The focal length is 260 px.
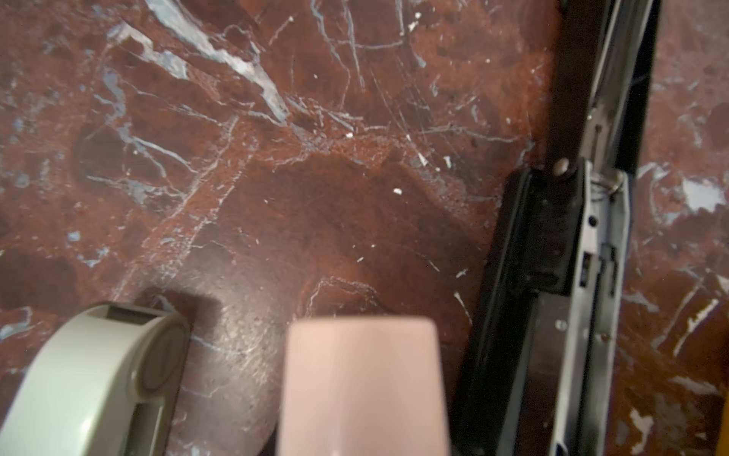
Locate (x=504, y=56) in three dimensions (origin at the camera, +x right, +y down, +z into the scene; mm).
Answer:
(69, -75, 118)

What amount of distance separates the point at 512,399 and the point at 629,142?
0.094 m

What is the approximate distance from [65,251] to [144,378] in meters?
0.065

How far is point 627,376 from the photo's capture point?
0.362 feet

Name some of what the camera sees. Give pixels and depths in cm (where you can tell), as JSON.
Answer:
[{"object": "long black stapler", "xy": [548, 244], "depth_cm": 9.1}, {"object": "cream plastic stapler", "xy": [91, 374], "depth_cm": 7.0}, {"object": "pink stapler", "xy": [363, 386]}]

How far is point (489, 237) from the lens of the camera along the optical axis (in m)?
0.112

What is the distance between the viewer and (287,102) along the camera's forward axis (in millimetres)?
111

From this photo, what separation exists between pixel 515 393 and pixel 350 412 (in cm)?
6.4

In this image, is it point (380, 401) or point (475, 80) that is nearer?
point (380, 401)

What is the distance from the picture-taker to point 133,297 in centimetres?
10.2

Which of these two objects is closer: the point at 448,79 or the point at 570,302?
the point at 570,302

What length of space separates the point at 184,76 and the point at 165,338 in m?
0.099

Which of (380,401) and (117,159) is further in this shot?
(117,159)

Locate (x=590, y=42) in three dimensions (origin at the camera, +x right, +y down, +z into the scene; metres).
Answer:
(0.088, -0.066, 0.096)

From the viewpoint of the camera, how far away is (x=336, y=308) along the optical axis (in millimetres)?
106

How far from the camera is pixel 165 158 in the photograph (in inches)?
4.21

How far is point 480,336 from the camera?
0.334 ft

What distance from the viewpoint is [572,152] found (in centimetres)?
9.2
